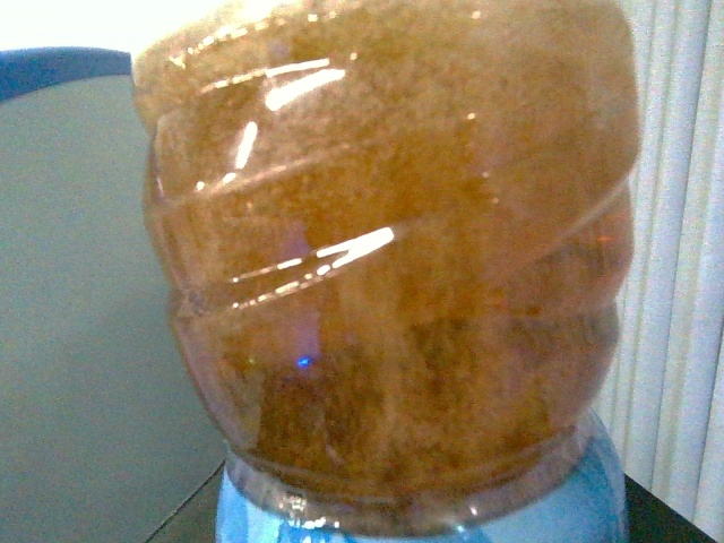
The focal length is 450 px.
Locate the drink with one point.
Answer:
(386,261)

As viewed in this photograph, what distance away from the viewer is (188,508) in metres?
0.06

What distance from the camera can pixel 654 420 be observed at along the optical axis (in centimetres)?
40.7

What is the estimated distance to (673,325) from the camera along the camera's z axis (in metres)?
0.36

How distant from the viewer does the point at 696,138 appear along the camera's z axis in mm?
320

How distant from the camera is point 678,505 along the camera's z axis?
399mm

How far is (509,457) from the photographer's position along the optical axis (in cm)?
8.4

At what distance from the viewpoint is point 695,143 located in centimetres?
32.2
